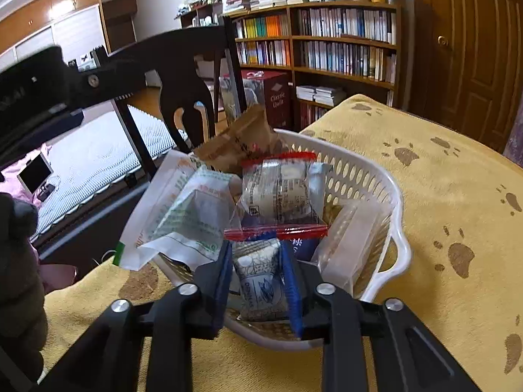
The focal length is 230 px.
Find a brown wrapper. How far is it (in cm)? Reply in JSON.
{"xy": [249, 138], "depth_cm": 17.6}
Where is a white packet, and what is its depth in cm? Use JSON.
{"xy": [341, 255], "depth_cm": 11.3}
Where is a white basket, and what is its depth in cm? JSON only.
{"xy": [358, 176], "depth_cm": 18.5}
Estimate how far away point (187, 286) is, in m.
0.078
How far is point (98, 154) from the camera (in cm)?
121.7
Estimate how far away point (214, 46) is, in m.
0.564
